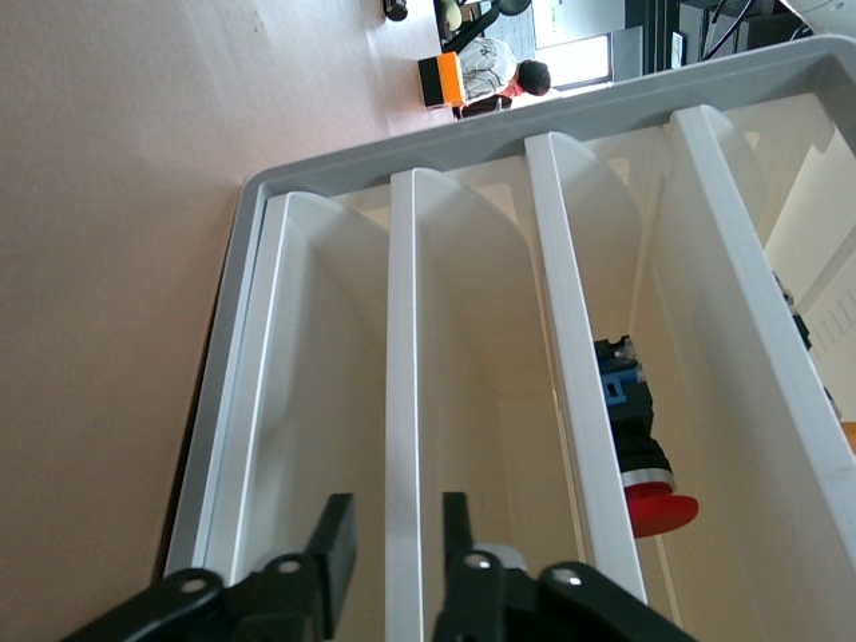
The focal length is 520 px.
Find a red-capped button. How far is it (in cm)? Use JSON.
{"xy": [641, 462], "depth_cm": 19.6}
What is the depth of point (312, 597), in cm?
10.7
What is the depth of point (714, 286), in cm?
20.6
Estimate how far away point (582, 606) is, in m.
0.099
